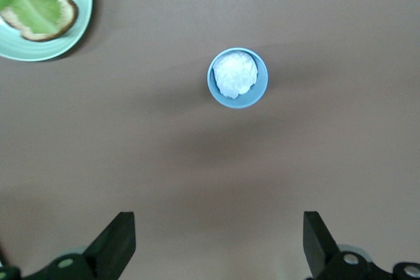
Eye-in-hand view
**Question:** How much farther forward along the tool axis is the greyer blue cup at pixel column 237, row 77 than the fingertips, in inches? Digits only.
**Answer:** 10.4

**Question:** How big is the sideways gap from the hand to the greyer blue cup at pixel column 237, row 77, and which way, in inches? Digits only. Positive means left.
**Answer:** -0.4

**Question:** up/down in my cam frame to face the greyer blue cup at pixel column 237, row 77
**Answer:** up

